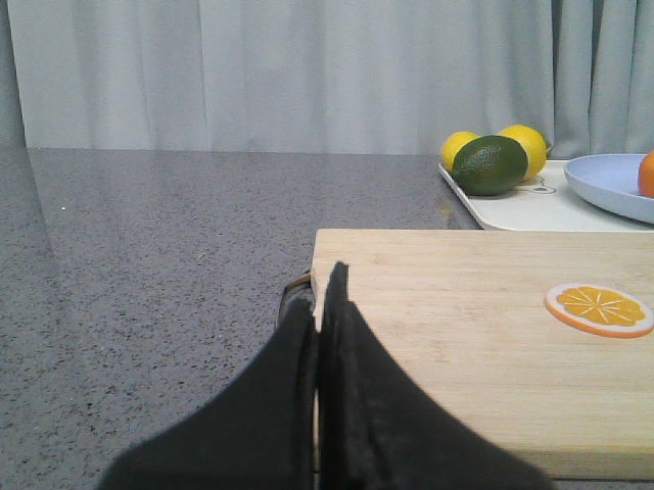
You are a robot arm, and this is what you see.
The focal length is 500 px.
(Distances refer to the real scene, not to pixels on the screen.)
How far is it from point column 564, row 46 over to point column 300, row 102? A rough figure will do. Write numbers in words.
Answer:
three hundred eighty-one millimetres
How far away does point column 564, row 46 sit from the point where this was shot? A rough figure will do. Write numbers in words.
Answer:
seven hundred twelve millimetres
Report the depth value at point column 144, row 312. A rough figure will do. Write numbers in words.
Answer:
three hundred twenty-three millimetres
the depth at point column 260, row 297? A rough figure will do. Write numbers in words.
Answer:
three hundred forty-one millimetres
